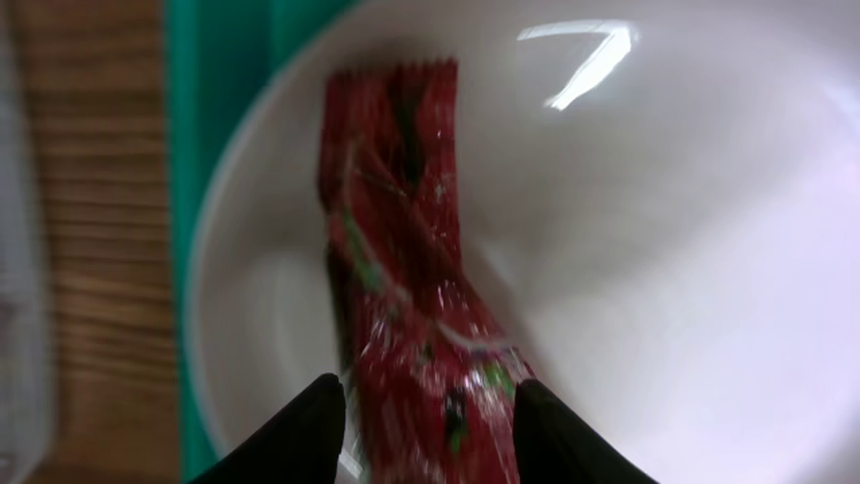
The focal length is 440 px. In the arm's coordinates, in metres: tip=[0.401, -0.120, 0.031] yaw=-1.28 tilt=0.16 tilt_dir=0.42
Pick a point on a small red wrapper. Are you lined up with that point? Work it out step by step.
Small red wrapper: at (437, 367)
Spot straight below the gripper: (428, 371)
Error right in the picture ≈ 0.002 m
Error up in the picture ≈ 0.001 m
Picture right, in the arm's axes = (cos(yaw), sin(yaw)) = (cos(-1.28), sin(-1.28)) = (0.287, -0.958)
Picture up, in the arm's axes = (-sin(yaw), cos(yaw)) = (0.958, 0.287)
Move = error right × picture right + error up × picture up = 0.002 × (0.287, -0.958) + 0.001 × (0.958, 0.287) = (0.002, -0.002) m
Goal = tip + move = (0.401, -0.120) + (0.002, -0.002) = (0.403, -0.122) m
Distance to move = √(0.002² + (-0.002)²) = 0.003 m
Lined up (within 0.02 m)? 0.003 < 0.02, so yes
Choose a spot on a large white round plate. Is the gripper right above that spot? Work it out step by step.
Large white round plate: at (659, 145)
Spot straight below the gripper: (428, 371)
Error right in the picture ≈ 0.054 m
Error up in the picture ≈ 0.053 m
Picture right, in the arm's axes = (cos(yaw), sin(yaw)) = (cos(-1.28), sin(-1.28)) = (0.287, -0.958)
Picture up, in the arm's axes = (-sin(yaw), cos(yaw)) = (0.958, 0.287)
Move = error right × picture right + error up × picture up = 0.054 × (0.287, -0.958) + 0.053 × (0.958, 0.287) = (0.066, -0.037) m
Goal = tip + move = (0.401, -0.120) + (0.066, -0.037) = (0.467, -0.157) m
Distance to move = √(0.066² + (-0.037)²) = 0.076 m
Lined up (within 0.02 m)? 0.076 ≥ 0.02, so no
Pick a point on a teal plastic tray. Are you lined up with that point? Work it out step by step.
Teal plastic tray: at (234, 39)
Spot straight below the gripper: (428, 371)
Error right in the picture ≈ -0.045 m
Error up in the picture ≈ 0.075 m
Picture right, in the arm's axes = (cos(yaw), sin(yaw)) = (cos(-1.28), sin(-1.28)) = (0.287, -0.958)
Picture up, in the arm's axes = (-sin(yaw), cos(yaw)) = (0.958, 0.287)
Move = error right × picture right + error up × picture up = -0.045 × (0.287, -0.958) + 0.075 × (0.958, 0.287) = (0.059, 0.065) m
Goal = tip + move = (0.401, -0.120) + (0.059, 0.065) = (0.460, -0.055) m
Distance to move = √(0.059² + 0.065²) = 0.088 m
Lined up (within 0.02 m)? 0.088 ≥ 0.02, so no
